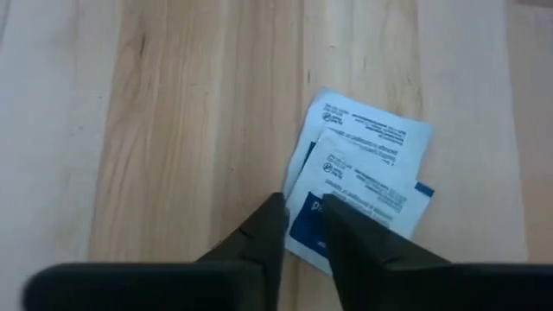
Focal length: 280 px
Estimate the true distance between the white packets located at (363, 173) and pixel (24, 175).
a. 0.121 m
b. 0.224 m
a
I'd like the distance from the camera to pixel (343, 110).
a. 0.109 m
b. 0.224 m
a
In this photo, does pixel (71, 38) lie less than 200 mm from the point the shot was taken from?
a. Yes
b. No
a
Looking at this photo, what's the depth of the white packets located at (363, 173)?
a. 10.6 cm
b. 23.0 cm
a
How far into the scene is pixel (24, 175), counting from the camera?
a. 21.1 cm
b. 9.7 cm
b
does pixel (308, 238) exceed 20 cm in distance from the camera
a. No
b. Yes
a
